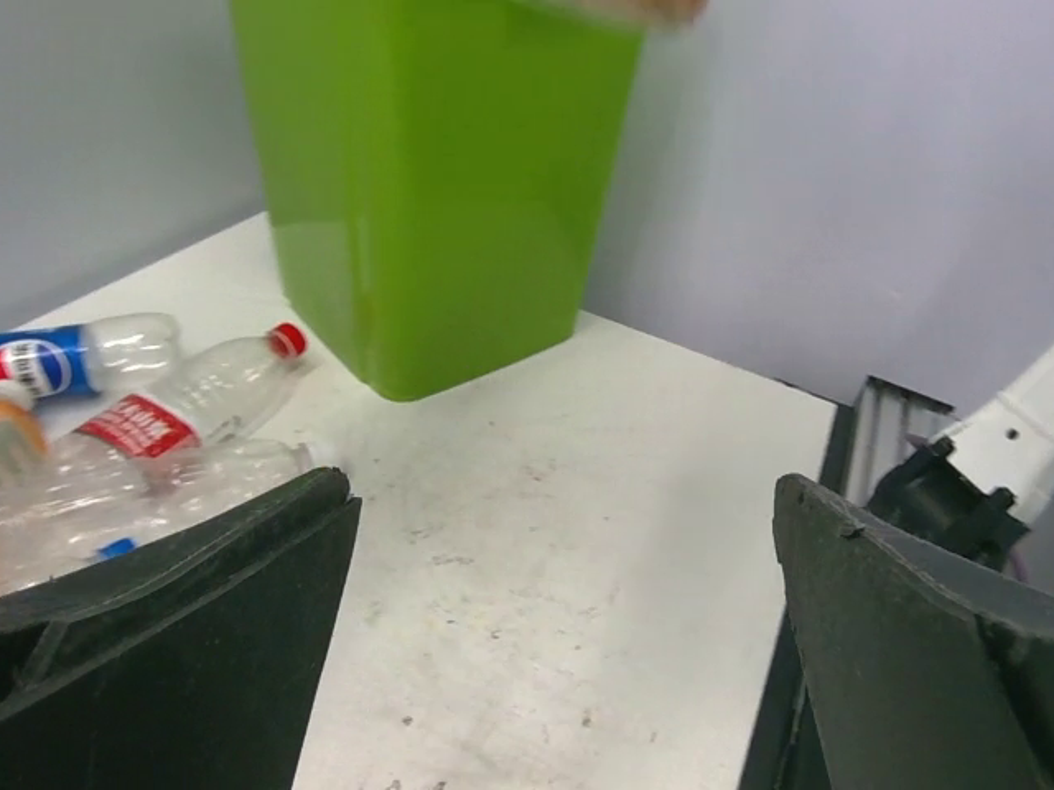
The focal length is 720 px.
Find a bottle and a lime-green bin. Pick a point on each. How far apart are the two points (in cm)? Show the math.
Bottle: at (106, 354), depth ≈ 56.0 cm
Lime-green bin: at (440, 106), depth ≈ 47.2 cm
Difference in the image plane ≈ 32.5 cm
Depth difference = 56.0 - 47.2 = 8.8 cm
Distance = √(difference in the image plane² + depth difference²) = √(32.5² + 8.8²) = 33.7 cm
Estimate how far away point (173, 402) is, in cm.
52.7
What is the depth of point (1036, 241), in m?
0.64
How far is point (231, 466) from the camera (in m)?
0.50
